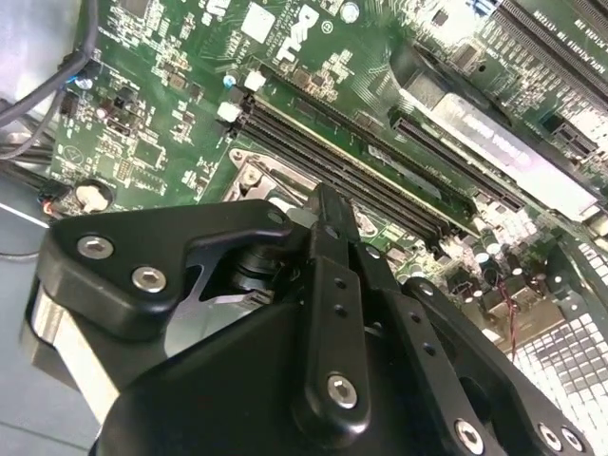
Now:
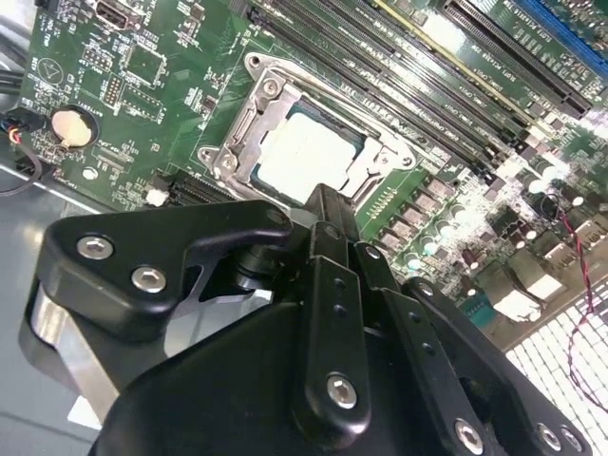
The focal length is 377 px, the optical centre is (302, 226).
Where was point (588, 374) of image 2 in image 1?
hidden
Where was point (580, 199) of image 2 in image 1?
[519, 270]
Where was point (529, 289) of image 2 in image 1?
hidden
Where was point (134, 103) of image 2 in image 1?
[141, 179]
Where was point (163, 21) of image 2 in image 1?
[161, 123]
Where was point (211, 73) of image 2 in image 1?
[202, 161]
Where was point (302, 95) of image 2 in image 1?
[278, 183]
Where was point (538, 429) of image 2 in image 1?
on the gripper
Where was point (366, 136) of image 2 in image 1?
hidden
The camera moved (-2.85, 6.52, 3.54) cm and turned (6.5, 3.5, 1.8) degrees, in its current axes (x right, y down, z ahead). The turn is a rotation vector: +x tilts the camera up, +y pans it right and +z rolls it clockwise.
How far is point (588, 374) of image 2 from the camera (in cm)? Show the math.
In image 1: hidden, so can't triangulate
Estimated depth ≈ 18.7 cm
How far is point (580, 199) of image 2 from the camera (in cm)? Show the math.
In image 1: (519, 270)
Lens distortion: small
Corrected for the turn = (519, 270) rotated by (-6.5, -3.5, -1.8) degrees = (495, 305)
Parallax in y = 305 - 199 = 106 px
Pixels from centre = 305 - 226 = 79 px
Depth = (focal length × move down - pixels from centre × move ahead) / parallax = (377 × 6.52 - 79 × 3.54) / 106 = (2458.04 - 279.66) / 106 = 2178.38 / 106 = 20.6 cm
